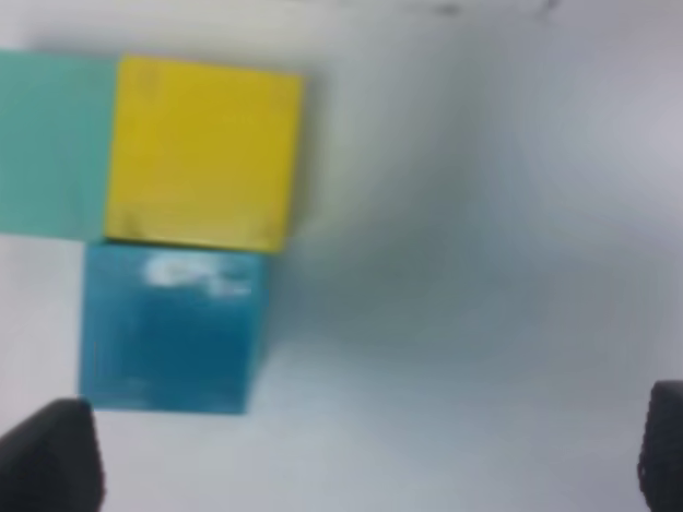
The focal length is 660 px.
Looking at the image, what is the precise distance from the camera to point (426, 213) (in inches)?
7.20

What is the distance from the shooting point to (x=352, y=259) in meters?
0.184

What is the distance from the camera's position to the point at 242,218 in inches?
5.89

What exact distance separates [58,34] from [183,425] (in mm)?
111

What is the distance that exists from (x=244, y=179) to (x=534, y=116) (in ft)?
0.276

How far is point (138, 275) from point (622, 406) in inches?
5.43

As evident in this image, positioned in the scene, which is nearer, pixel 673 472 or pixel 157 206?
pixel 673 472

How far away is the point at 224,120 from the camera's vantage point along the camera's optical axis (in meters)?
0.148

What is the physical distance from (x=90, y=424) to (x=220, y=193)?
5.7 centimetres

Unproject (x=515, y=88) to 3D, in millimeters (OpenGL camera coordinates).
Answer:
(47, 45, -180)

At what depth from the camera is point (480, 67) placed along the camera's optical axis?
180 millimetres

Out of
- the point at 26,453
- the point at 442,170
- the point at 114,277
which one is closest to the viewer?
the point at 26,453

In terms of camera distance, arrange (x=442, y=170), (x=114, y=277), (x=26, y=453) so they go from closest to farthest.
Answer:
(x=26, y=453)
(x=114, y=277)
(x=442, y=170)

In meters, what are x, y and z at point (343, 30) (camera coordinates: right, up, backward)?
(0.001, 0.061, -0.177)

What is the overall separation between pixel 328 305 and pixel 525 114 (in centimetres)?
7.5

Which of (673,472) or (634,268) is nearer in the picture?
(673,472)

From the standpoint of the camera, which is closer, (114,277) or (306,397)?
(114,277)

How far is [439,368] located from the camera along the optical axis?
0.187 m

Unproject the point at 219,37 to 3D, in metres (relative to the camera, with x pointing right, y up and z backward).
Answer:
(-0.033, 0.058, -0.177)

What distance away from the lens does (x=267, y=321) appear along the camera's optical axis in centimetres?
18.6

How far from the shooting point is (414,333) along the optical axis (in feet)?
0.610

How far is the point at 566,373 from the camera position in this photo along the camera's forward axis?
188 millimetres

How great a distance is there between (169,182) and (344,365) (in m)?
0.073
